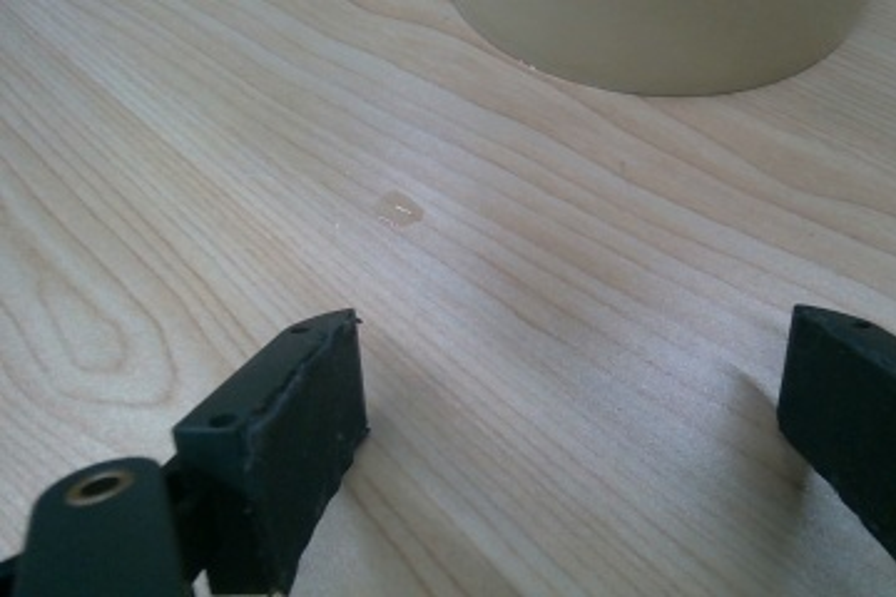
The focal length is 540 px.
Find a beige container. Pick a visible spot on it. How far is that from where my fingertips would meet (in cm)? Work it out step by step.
Where the fingertips would meet: pixel (569, 329), depth ≈ 11.2 cm
Beige container: pixel (635, 46), depth ≈ 13.3 cm
Ahead = object depth − fingertip depth = 13.3 − 11.2 = 2.1 cm
Right of the fingertips ≈ 1.8 cm
Down from the fingertips ≈ -6.9 cm
Total distance = √(ahead² + right² + down²) = √(2.1² + 1.8² + (-6.9)²) = 7.4 cm
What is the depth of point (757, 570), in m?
0.089
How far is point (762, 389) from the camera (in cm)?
10.5
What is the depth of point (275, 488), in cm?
6.0
